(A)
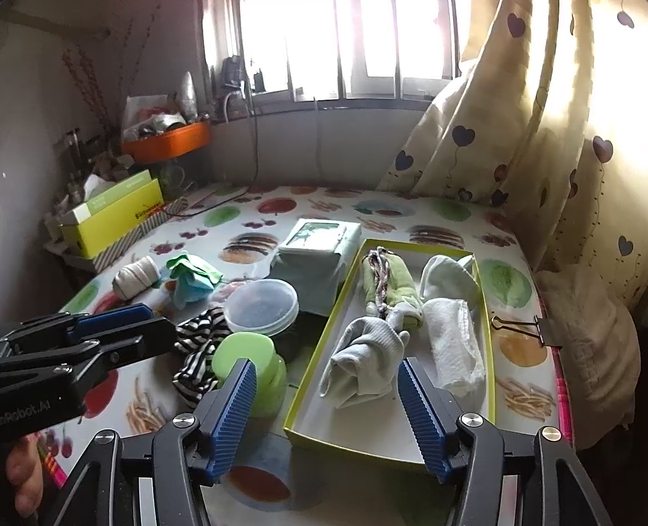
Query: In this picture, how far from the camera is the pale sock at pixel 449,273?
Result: approximately 0.295 m
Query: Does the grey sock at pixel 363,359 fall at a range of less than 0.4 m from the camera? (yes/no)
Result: yes
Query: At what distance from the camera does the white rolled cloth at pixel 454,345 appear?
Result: approximately 0.230 m
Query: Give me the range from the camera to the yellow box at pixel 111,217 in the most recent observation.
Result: approximately 0.547 m
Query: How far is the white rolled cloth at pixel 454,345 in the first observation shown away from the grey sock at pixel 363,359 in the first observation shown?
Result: approximately 0.090 m
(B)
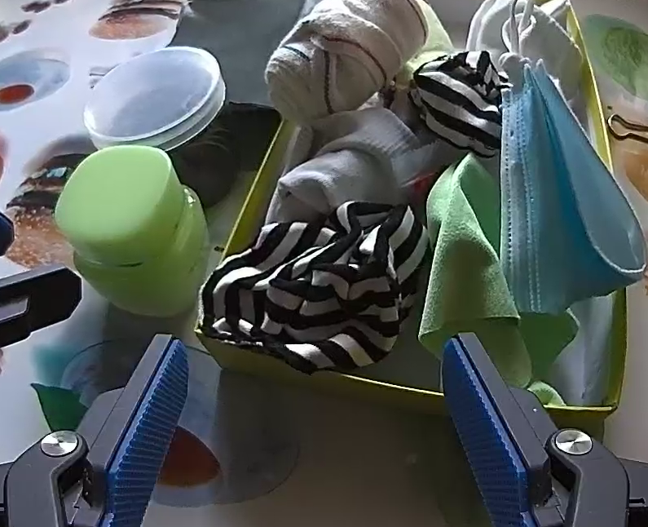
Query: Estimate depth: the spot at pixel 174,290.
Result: approximately 0.203 m
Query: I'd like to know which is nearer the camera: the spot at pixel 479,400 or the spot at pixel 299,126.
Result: the spot at pixel 479,400
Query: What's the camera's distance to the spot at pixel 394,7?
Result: approximately 0.203 m
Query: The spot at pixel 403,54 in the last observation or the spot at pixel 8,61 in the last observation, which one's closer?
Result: the spot at pixel 403,54 in the last observation
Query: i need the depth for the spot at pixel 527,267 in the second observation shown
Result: approximately 0.158 m
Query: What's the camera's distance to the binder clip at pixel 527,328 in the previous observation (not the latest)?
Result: approximately 0.271 m
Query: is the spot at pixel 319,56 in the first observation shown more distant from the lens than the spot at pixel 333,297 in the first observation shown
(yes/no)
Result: yes
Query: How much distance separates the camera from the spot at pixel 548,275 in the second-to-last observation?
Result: approximately 0.559 m
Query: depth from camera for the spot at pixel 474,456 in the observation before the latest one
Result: approximately 0.054 m
